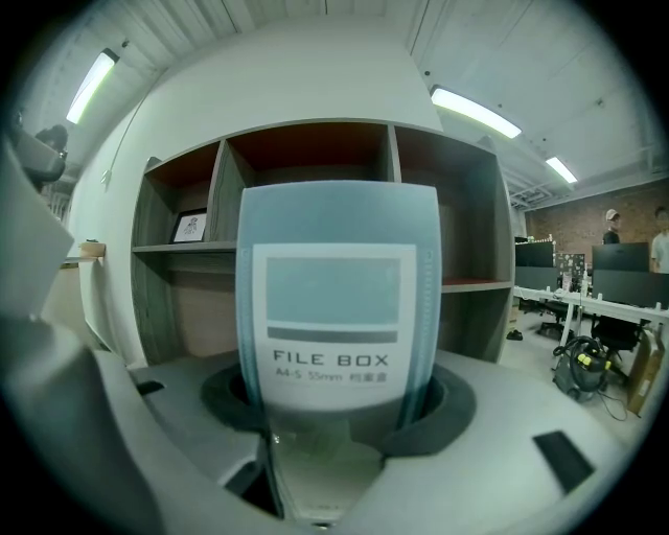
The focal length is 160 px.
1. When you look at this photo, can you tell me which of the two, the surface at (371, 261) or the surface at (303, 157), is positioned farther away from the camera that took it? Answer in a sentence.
Out of the surface at (371, 261) and the surface at (303, 157), the one further from the camera is the surface at (303, 157).
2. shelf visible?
yes
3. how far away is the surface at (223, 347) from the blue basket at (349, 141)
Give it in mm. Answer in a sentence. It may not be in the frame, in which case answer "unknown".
unknown
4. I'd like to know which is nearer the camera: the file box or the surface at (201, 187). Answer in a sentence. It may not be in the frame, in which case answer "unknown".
Of the two, the file box and the surface at (201, 187), the one nearest the camera is the file box.
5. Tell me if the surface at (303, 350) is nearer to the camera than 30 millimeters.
no
